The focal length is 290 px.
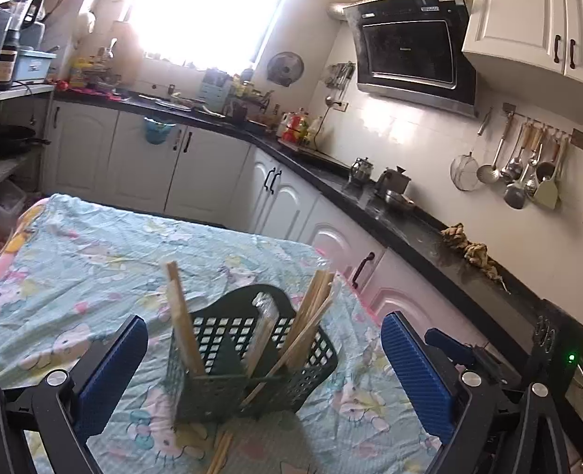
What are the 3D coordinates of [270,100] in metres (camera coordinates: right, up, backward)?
(-0.145, 1.066, -2.071)

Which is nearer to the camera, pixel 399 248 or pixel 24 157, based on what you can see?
pixel 399 248

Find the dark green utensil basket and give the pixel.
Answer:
[256, 365]

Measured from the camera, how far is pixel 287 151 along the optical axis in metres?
1.40

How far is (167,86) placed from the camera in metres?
1.73

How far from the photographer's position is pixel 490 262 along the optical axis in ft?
2.98

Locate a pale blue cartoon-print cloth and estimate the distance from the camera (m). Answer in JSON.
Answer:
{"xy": [83, 279], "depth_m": 0.371}

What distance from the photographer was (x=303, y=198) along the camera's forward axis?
1.16 m

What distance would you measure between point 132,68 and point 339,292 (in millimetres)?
1957

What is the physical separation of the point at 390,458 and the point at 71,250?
62.7 centimetres

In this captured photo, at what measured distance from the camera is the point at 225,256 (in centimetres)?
62.1

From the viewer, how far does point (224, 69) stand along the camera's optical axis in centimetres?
190.0

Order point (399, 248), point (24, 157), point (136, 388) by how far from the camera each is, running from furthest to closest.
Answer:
point (24, 157), point (399, 248), point (136, 388)

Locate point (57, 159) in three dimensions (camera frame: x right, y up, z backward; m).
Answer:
(-1.307, 0.455, -1.188)

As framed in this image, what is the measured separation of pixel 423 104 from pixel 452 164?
16.17 inches

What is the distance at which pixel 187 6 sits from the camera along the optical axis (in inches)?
60.31

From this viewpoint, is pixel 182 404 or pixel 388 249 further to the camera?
pixel 388 249

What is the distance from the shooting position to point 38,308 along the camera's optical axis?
27.4 cm

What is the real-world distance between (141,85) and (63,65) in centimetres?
62.2
